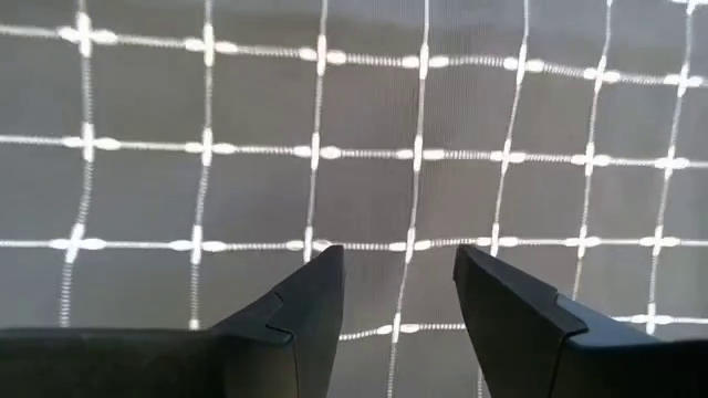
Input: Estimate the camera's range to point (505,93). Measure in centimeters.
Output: 13.2 centimeters
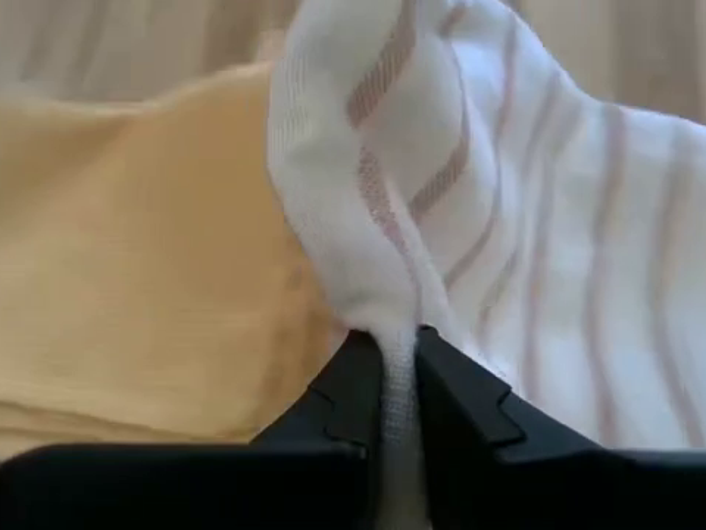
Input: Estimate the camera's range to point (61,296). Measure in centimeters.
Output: 23.4 centimeters
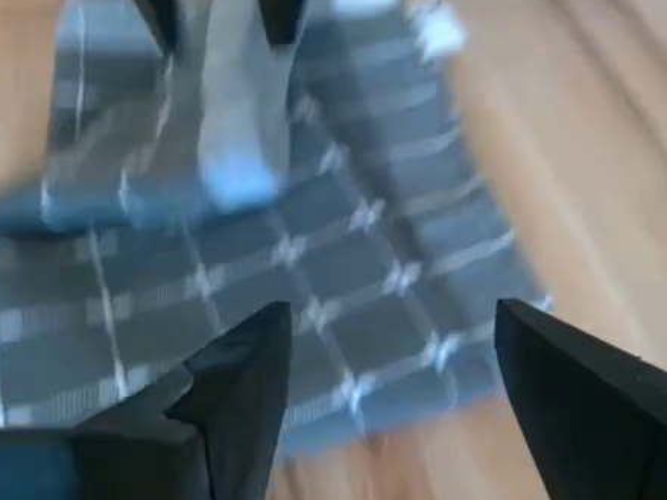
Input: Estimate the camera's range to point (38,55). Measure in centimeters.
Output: 25.9 centimeters
